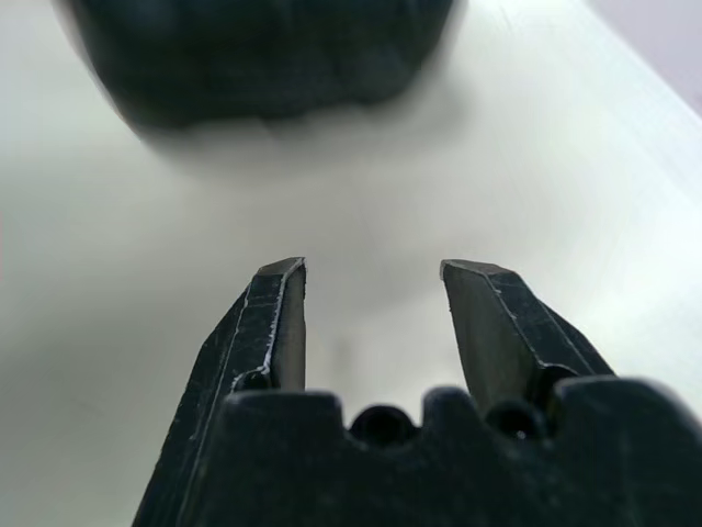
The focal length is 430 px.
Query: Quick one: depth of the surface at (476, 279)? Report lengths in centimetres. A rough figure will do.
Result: 8 cm.
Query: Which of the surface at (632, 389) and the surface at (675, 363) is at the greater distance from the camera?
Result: The surface at (675, 363).
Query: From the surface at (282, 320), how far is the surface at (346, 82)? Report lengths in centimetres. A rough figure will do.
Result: 13 cm.
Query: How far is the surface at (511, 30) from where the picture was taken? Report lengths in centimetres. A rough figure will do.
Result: 23 cm.
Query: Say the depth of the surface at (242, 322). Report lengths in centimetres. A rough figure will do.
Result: 7 cm.
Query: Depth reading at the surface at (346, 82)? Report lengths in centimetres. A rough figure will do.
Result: 17 cm.
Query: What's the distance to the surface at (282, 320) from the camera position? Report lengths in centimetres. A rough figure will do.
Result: 7 cm.
